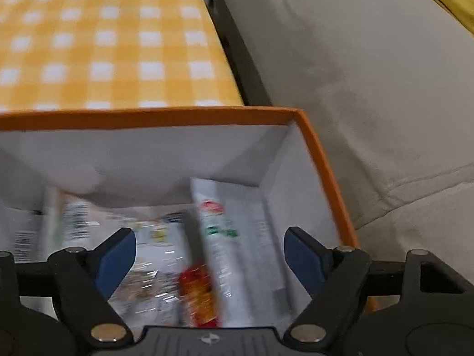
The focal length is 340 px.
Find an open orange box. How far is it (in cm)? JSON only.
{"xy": [126, 119], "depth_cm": 18.3}
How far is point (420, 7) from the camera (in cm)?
64.3
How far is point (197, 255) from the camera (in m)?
0.22
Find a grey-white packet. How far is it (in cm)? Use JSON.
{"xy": [231, 250], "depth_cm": 21.5}
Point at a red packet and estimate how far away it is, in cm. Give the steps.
Location: (197, 293)
Endpoints: (180, 299), (214, 294)
Size in the image = √((214 - 180)² + (299 - 294)²) = 34 px
Physical size ≈ 2.1 cm
Depth = focal length × physical size / size in the image = 340 × 2.1 / 34 = 21.0 cm
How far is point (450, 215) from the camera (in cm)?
33.8
